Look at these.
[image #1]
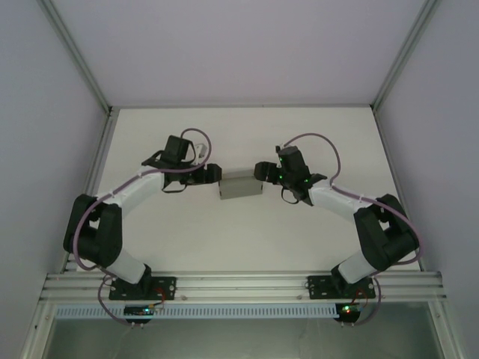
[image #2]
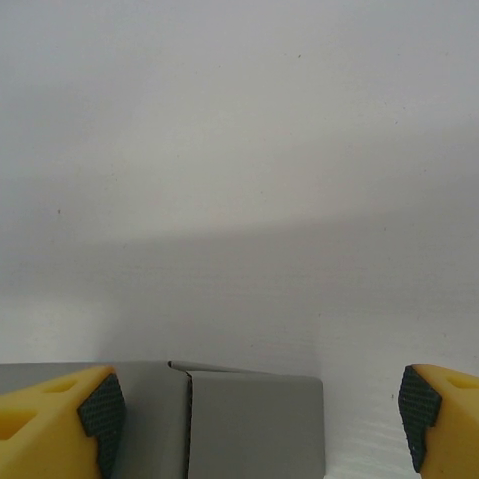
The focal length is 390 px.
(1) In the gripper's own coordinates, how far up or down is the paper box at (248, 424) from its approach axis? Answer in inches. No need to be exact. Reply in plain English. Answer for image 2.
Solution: Go 1 inch down.
